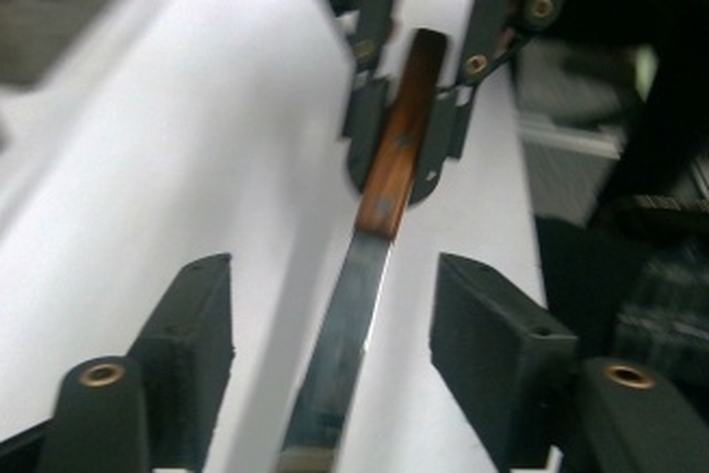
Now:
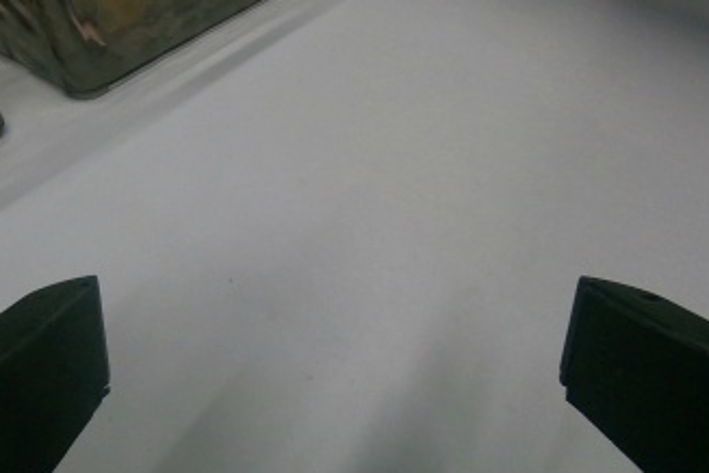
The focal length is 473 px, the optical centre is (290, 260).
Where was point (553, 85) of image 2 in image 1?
[309, 176]
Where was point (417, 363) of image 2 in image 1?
out of view
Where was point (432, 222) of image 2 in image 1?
[222, 413]
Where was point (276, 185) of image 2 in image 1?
hidden
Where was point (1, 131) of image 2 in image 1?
out of view
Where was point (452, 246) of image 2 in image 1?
[246, 436]
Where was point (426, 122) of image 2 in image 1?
hidden
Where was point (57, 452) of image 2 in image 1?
on the gripper
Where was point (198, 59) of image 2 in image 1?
out of view
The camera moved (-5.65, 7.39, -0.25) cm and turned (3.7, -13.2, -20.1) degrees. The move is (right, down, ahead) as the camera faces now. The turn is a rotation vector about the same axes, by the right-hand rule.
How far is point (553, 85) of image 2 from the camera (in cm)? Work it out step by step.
In image 1: (309, 176)
Lens distortion: small
Without the rotation = (309, 176) rotated by (-3.7, 13.2, 20.1) degrees = (442, 235)
Shift in y = 235 - 85 = 150 px
Pixels from centre = 235 - 260 = -25 px
Depth = (focal length * move down - pixels from centre * move ahead) / shift = (473 * 7.39 - (-25) * (-0.25)) / 150 = (3495.47 - 6.25) / 150 = 3489.22 / 150 = 23.3 cm
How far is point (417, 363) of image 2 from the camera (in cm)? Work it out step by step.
In image 1: out of view, so can't triangulate
Depth: about 13.6 cm
